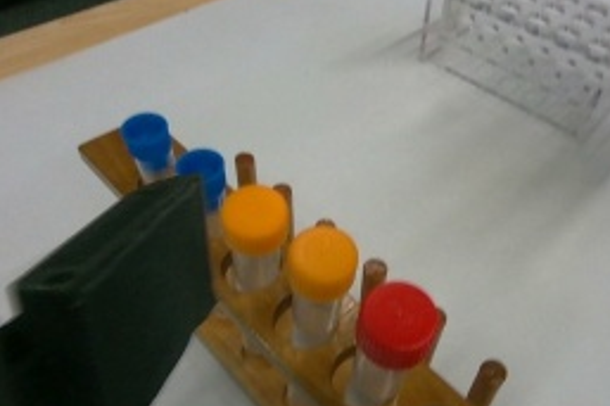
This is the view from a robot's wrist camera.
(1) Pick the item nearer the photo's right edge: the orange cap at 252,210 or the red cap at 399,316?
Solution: the red cap
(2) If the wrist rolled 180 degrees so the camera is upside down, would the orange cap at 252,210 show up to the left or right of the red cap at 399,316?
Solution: right
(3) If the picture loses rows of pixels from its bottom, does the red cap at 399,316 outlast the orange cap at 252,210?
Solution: no
